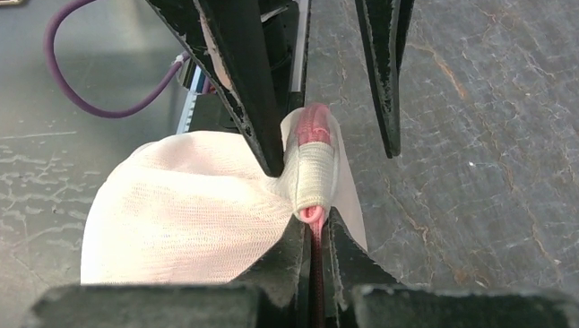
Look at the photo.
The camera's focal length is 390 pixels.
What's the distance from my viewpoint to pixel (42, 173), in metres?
0.421 metres
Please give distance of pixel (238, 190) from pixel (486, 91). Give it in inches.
12.4 inches
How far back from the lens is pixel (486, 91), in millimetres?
383 millimetres
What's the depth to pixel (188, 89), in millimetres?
453 millimetres
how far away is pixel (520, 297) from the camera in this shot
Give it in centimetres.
3.2 centimetres
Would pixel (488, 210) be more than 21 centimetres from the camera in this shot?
Yes
